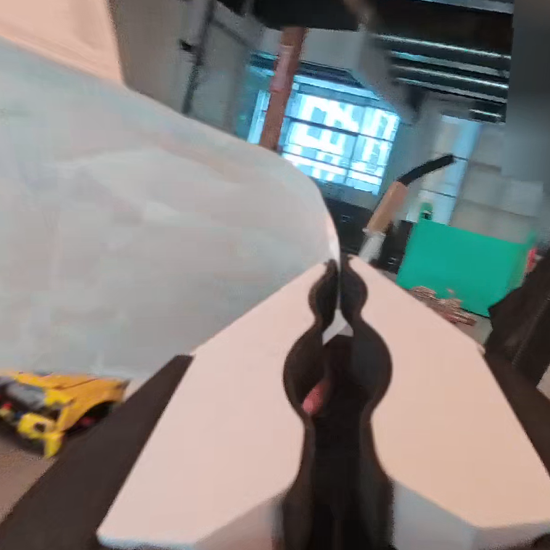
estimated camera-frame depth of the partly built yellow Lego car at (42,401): 434 mm
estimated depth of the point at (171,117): 136 mm
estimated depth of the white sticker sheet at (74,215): 140 mm
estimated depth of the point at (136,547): 64 mm
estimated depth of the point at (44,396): 434 mm
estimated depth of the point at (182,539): 64 mm
